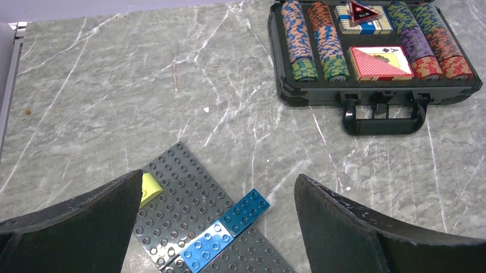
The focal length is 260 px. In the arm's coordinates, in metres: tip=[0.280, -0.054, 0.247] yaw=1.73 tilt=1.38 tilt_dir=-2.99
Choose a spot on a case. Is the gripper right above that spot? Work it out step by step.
Case: at (415, 93)
Where the gripper would land: (217, 237)
Error right in the image ≈ 0.313 m
Error up in the image ≈ 0.221 m
Image right, in the arm's axes = (cos(yaw), sin(yaw)) = (cos(1.73), sin(1.73)) = (-0.159, 0.987)
Image up, in the arm's axes = (-sin(yaw), cos(yaw)) = (-0.987, -0.159)
Move = error right × image right + error up × image up = 0.313 × (-0.159, 0.987) + 0.221 × (-0.987, -0.159) = (-0.268, 0.274) m
Goal = tip + move = (0.280, -0.054) + (-0.268, 0.274) = (0.012, 0.220) m
Distance to move = √((-0.268)² + 0.274²) = 0.383 m
Lined up (within 0.02 m)? 0.383 ≥ 0.02, so no
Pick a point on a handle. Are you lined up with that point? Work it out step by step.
Handle: at (388, 126)
Where the gripper would land: (217, 237)
Error right in the image ≈ 0.273 m
Error up in the image ≈ 0.175 m
Image right, in the arm's axes = (cos(yaw), sin(yaw)) = (cos(1.73), sin(1.73)) = (-0.159, 0.987)
Image up, in the arm's axes = (-sin(yaw), cos(yaw)) = (-0.987, -0.159)
Move = error right × image right + error up × image up = 0.273 × (-0.159, 0.987) + 0.175 × (-0.987, -0.159) = (-0.216, 0.242) m
Goal = tip + move = (0.280, -0.054) + (-0.216, 0.242) = (0.064, 0.188) m
Distance to move = √((-0.216)² + 0.242²) = 0.324 m
Lined up (within 0.02 m)? 0.324 ≥ 0.02, so no
